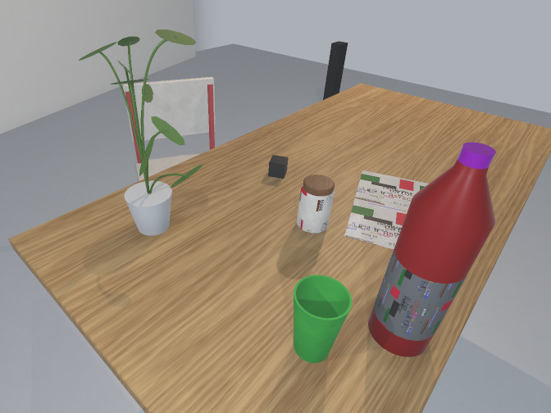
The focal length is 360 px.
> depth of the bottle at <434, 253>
Looks like 17 inches.
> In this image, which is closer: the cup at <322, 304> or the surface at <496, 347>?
The cup at <322, 304> is closer to the camera.
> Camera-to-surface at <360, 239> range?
Close to 29 inches.
